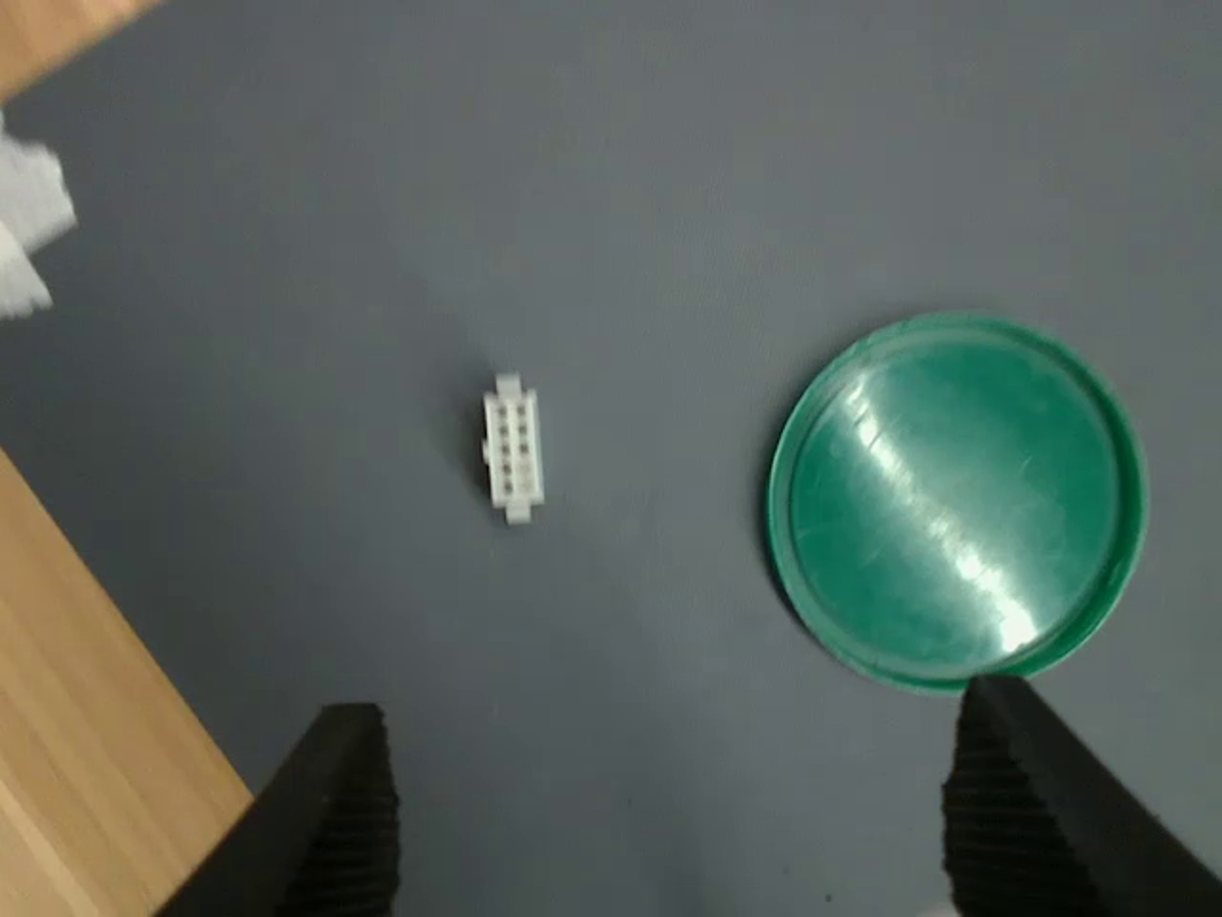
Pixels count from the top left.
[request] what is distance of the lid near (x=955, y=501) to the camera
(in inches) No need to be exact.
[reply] The depth is 11 in.
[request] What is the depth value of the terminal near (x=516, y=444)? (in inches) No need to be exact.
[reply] Around 10 in.
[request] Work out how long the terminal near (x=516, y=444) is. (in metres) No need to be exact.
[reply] About 0.03 m, I think.
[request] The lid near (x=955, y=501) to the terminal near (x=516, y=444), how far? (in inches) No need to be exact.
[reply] They're about 4 in apart.
